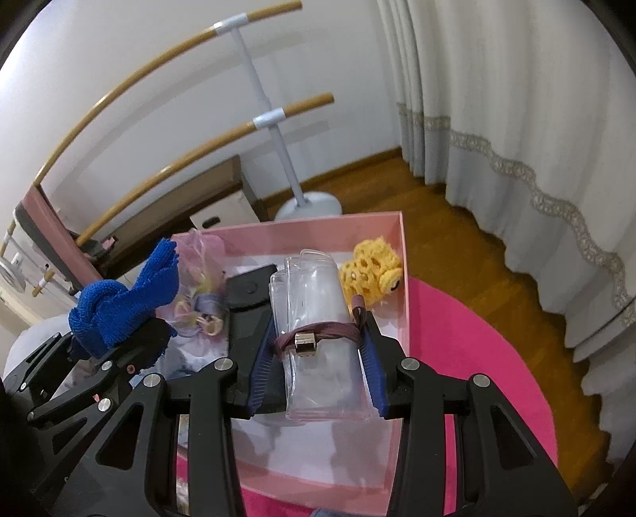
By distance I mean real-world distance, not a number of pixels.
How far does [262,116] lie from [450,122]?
831 millimetres

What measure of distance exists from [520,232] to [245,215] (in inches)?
47.91

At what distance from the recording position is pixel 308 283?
11.8 centimetres

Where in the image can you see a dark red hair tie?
(318, 336)

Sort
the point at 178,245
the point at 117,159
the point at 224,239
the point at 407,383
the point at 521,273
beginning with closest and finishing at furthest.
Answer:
the point at 407,383
the point at 178,245
the point at 224,239
the point at 521,273
the point at 117,159

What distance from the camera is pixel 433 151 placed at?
1049 millimetres

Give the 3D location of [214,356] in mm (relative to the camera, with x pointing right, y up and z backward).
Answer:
(-100, -98, -212)

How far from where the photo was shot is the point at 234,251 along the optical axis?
27.8cm

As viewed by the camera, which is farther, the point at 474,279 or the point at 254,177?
the point at 254,177

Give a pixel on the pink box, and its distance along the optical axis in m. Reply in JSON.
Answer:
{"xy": [301, 228], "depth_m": 0.238}

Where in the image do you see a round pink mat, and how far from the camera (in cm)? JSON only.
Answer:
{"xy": [477, 358], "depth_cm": 15.4}

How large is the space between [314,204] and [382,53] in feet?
3.297

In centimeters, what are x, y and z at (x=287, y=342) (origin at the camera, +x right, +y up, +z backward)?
(-1.2, -3.7, -10.1)

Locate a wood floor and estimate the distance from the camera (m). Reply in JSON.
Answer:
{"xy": [456, 247], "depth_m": 1.004}

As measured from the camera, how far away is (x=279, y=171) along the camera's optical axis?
1385mm

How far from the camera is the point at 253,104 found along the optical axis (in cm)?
103.7

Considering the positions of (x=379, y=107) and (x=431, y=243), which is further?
(x=379, y=107)

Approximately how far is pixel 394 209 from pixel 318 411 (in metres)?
1.282

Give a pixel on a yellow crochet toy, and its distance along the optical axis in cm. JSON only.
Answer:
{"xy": [371, 273], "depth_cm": 18.3}

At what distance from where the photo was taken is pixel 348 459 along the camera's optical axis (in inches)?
5.25

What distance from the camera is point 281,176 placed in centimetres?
141.8

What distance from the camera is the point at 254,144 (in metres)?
1.208
